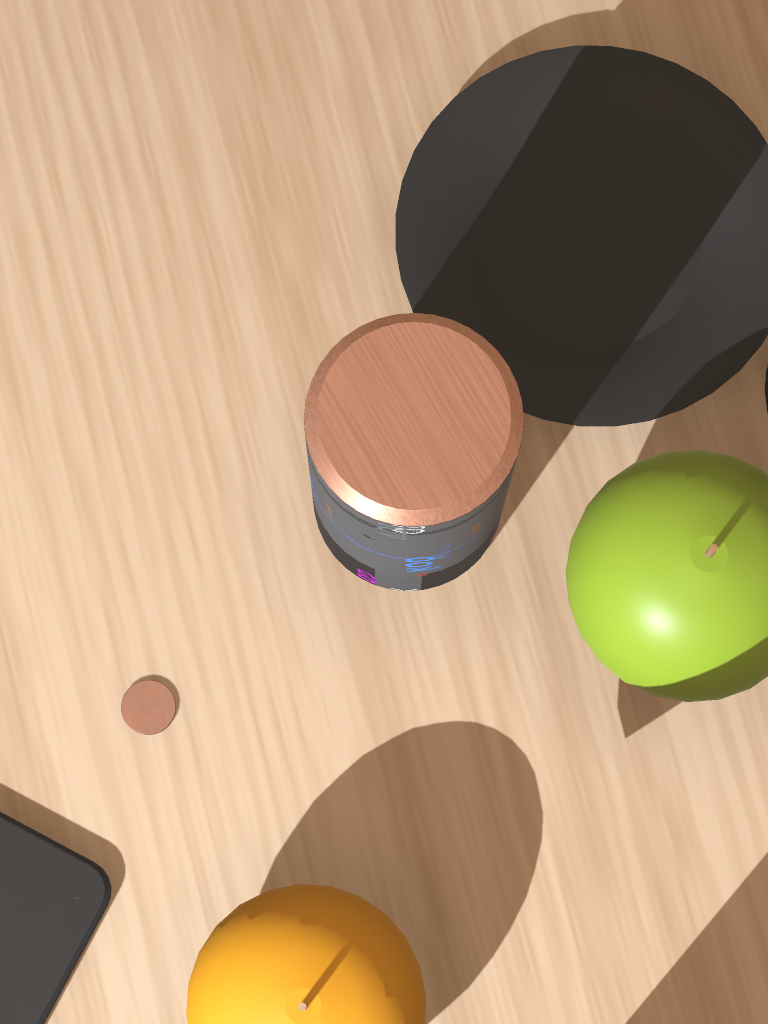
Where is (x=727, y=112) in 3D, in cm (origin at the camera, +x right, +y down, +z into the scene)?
(12.3, -14.3, 81.0)

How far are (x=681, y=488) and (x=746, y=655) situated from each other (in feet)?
0.19

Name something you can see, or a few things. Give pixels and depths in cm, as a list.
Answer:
- plate (593, 231): 81.1 cm
- can (411, 449): 67.3 cm

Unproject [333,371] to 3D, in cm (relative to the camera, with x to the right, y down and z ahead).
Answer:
(-1.5, -4.2, 67.8)

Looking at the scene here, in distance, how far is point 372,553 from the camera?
0.73 metres

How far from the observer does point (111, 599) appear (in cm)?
78.7

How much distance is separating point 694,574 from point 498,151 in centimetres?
18.9

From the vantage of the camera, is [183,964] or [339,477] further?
[183,964]

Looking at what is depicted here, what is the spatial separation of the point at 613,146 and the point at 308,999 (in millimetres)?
326

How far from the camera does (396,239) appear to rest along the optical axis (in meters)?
0.80

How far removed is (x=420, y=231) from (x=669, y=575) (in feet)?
0.55

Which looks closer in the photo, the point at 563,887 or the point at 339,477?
the point at 339,477

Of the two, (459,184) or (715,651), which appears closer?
(715,651)

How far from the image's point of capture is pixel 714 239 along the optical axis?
808mm

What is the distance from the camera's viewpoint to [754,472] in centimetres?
73.5

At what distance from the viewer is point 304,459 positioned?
0.80 meters

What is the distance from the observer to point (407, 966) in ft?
2.33

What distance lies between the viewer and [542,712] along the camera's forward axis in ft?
2.56
